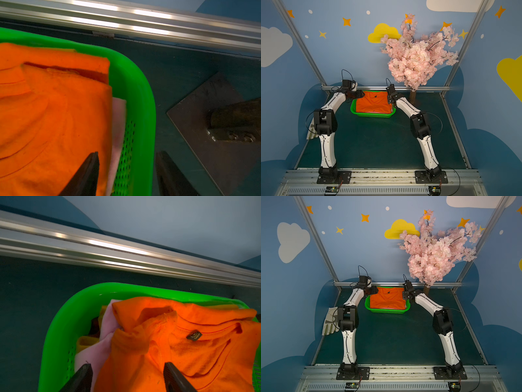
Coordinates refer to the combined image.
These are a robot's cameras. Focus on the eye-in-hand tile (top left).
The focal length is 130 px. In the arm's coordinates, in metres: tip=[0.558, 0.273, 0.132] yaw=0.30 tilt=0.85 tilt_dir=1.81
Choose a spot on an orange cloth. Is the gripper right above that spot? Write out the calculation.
Orange cloth: at (23, 119)
Where the gripper would land: (122, 156)
Offset right in the picture ≈ -0.120 m
Offset up in the picture ≈ 0.039 m
Picture right, in the arm's axes = (cos(yaw), sin(yaw)) = (cos(0.30), sin(0.30)) = (0.955, 0.296)
Picture up, in the arm's axes = (-sin(yaw), cos(yaw)) = (-0.296, 0.955)
Move = offset right × picture right + offset up × picture up = -0.120 × (0.955, 0.296) + 0.039 × (-0.296, 0.955) = (-0.126, 0.002) m
Target = tip + move = (0.558, 0.273) + (-0.126, 0.002) = (0.432, 0.275) m
Length of the move = √((-0.126)² + 0.002²) = 0.126 m
Lined up (within 0.02 m)? 0.126 ≥ 0.02, so no
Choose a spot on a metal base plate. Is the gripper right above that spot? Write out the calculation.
Metal base plate: at (216, 129)
Where the gripper would land: (122, 156)
Offset right in the picture ≈ 0.150 m
Offset up in the picture ≈ 0.038 m
Picture right, in the arm's axes = (cos(yaw), sin(yaw)) = (cos(0.30), sin(0.30)) = (0.955, 0.296)
Picture up, in the arm's axes = (-sin(yaw), cos(yaw)) = (-0.296, 0.955)
Move = offset right × picture right + offset up × picture up = 0.150 × (0.955, 0.296) + 0.038 × (-0.296, 0.955) = (0.132, 0.081) m
Target = tip + move = (0.558, 0.273) + (0.132, 0.081) = (0.690, 0.354) m
Length of the move = √(0.132² + 0.081²) = 0.155 m
Lined up (within 0.02 m)? 0.155 ≥ 0.02, so no
